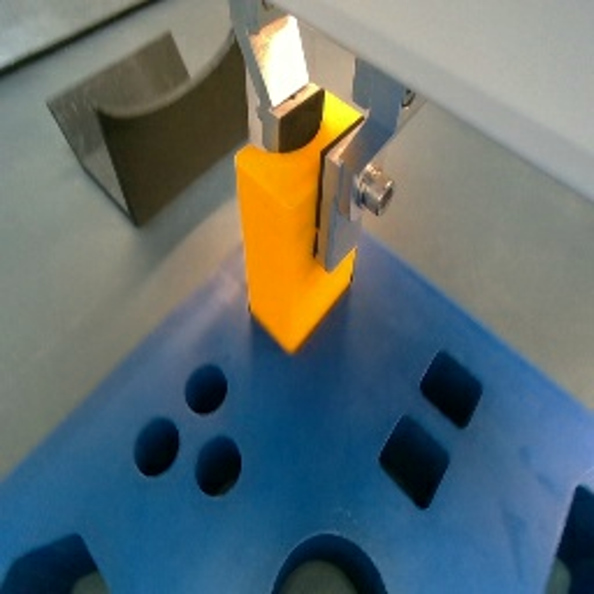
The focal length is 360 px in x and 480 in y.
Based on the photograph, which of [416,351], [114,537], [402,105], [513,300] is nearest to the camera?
[402,105]

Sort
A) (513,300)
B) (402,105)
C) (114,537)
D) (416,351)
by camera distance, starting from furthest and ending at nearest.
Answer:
(513,300) > (416,351) > (114,537) > (402,105)

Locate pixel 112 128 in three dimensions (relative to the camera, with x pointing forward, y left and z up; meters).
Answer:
(0.224, 0.110, 0.080)

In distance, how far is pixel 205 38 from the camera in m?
0.403

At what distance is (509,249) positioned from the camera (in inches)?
10.51

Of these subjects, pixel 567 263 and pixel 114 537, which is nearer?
pixel 114 537

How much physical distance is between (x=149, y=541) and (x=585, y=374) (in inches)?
9.95

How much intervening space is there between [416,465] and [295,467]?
6.3 centimetres

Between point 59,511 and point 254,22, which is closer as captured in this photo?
point 254,22

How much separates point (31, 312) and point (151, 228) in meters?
0.088

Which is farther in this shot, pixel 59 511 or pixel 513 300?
pixel 513 300

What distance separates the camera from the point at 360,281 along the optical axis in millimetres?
189

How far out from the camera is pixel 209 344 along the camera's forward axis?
0.171 meters

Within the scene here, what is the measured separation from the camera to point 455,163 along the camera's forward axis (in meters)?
0.311

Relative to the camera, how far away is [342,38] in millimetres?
80

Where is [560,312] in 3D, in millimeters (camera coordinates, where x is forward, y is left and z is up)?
(243, -183, -6)

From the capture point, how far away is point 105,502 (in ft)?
0.454

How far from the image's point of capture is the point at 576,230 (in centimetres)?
27.6

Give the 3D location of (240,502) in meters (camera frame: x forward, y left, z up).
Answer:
(0.139, 0.019, -0.059)

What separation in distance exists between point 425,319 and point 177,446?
0.126 m

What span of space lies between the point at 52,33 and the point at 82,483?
1.298ft

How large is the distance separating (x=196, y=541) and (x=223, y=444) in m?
0.031

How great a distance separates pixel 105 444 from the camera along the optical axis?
148 mm
